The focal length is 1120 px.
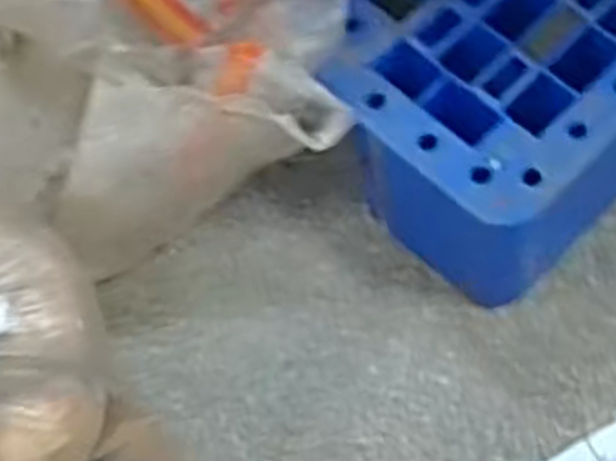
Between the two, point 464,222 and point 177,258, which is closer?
point 464,222

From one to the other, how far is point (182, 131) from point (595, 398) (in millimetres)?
334

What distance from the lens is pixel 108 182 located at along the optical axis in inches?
29.42

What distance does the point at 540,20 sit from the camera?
28.33 inches

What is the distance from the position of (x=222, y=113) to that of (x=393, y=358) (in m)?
0.215

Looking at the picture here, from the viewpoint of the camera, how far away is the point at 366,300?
2.691 feet

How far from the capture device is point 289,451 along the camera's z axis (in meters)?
0.778

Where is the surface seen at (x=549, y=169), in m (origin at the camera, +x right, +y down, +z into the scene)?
(0.149, -0.038, 0.683)

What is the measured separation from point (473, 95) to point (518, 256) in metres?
0.106

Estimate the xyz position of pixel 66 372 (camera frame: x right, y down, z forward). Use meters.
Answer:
(-0.132, 0.079, 0.634)

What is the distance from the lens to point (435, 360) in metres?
0.790

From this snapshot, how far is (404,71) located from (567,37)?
109mm

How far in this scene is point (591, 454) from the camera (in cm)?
74.8

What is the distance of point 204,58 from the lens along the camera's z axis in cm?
72.7

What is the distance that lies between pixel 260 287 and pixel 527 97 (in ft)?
0.825

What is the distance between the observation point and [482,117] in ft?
2.310

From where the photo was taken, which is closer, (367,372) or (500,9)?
(500,9)

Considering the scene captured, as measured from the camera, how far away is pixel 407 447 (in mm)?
767

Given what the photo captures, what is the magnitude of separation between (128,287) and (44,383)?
7.81 inches

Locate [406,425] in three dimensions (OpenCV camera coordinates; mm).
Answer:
(68, 136, 775)
